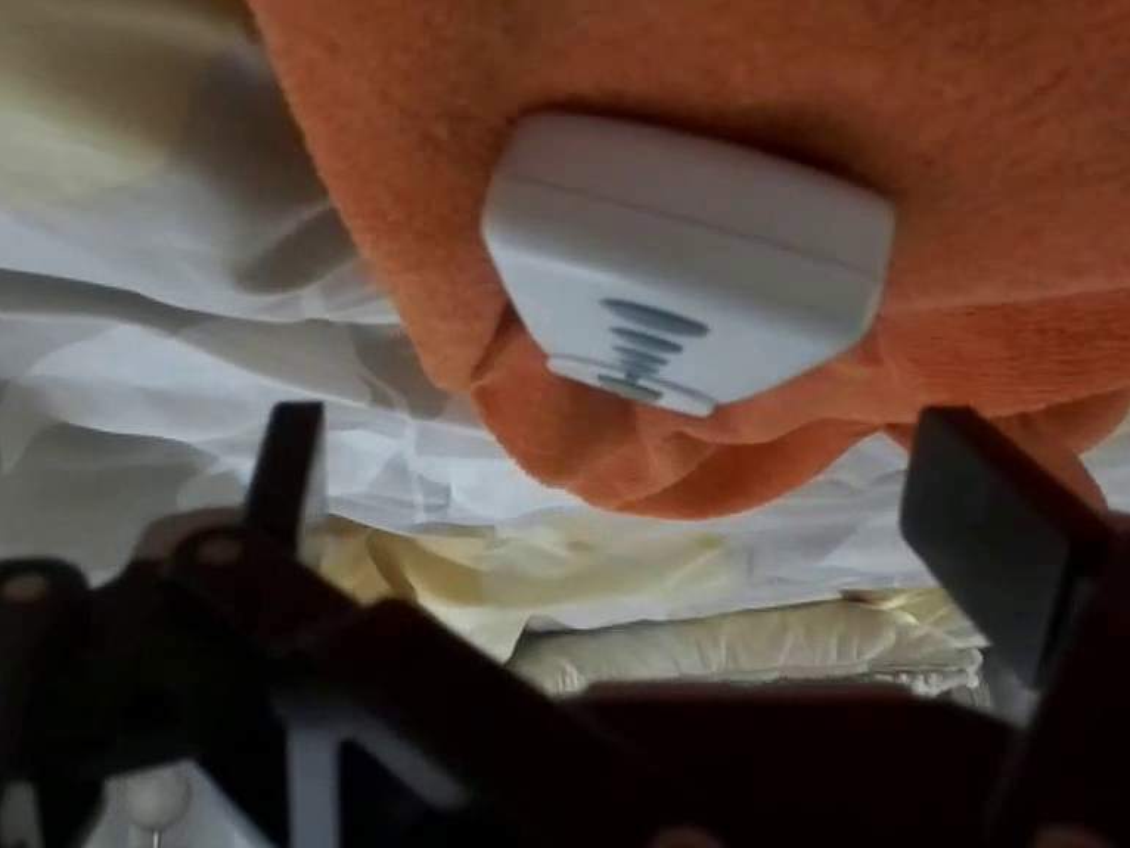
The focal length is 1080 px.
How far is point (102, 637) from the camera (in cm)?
11.0
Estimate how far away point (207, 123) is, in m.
0.198
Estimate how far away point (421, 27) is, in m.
0.135
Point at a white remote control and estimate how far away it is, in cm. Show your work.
Position in the image: (688, 260)
Edge pixels: (483, 223), (872, 320)
Size in pixels = √((872 − 483)² + (320 − 223)²) = 401 px
Real size ≈ 5.7 cm
Depth = focal length × real size ÷ size in pixels = 1080 × 5.7 ÷ 401 = 15.4 cm
